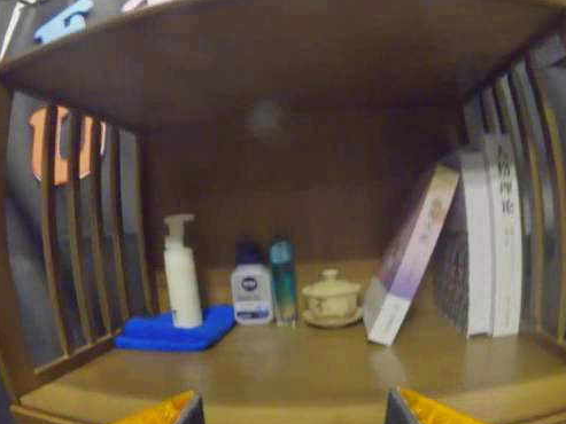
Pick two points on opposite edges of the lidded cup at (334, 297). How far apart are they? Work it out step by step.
Real size ≈ 8.2 cm
Edges: (301, 299), (361, 297)
Size in pixels = √((361 - 301)² + (299 - 297)²) = 60 px
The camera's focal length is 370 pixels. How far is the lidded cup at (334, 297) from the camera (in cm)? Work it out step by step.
Depth = focal length × real size / size in pixels = 370 × 8.2 / 60 = 50.6 cm
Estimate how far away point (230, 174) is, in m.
0.56
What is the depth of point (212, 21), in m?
0.25
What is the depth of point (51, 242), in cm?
35.2
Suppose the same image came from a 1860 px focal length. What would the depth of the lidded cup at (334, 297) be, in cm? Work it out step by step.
Depth = focal length × real size / size in pixels = 1860 × 8.2 / 60 = 254.2 cm
